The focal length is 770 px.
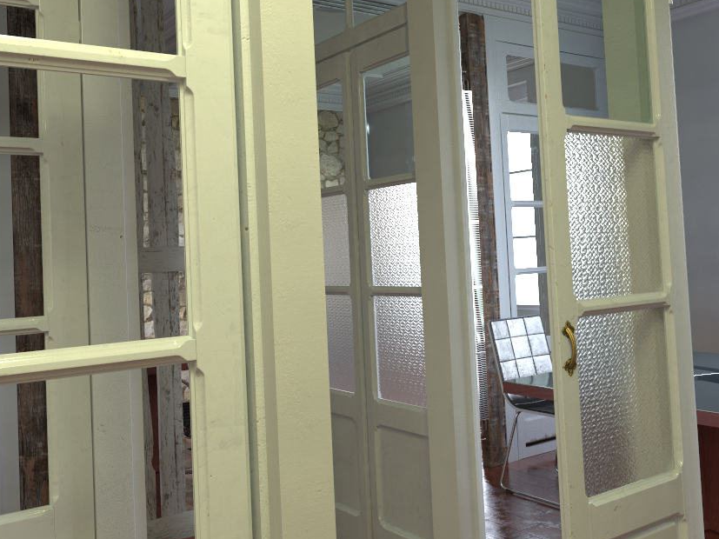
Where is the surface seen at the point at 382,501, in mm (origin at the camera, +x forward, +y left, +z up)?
(3150, -94, -926)

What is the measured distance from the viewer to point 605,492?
183cm

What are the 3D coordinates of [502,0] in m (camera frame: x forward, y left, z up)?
(4.85, -0.91, 1.72)

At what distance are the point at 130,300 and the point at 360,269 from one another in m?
1.36

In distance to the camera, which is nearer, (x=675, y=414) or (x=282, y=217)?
(x=282, y=217)

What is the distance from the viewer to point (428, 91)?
8.70ft

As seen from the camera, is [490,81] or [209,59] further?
[490,81]

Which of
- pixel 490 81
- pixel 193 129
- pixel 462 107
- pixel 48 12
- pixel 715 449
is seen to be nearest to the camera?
pixel 193 129

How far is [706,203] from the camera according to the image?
5.01 meters

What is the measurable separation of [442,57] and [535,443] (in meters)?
3.08

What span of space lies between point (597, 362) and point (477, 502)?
1.04 meters

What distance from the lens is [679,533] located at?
2001 millimetres

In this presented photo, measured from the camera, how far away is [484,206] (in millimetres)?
4731

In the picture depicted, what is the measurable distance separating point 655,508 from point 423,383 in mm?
1103

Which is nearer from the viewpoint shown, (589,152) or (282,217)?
(282,217)

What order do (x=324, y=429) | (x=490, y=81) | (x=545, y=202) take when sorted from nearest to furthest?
(x=324, y=429)
(x=545, y=202)
(x=490, y=81)

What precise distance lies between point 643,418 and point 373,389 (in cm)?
138

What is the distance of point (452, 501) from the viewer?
2.66 metres

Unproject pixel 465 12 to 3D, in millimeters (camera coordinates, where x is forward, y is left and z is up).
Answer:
(4727, -663, 1603)

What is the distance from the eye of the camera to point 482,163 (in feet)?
15.5

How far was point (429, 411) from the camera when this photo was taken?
273cm

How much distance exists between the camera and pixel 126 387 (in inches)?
77.8

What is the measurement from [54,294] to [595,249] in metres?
1.31
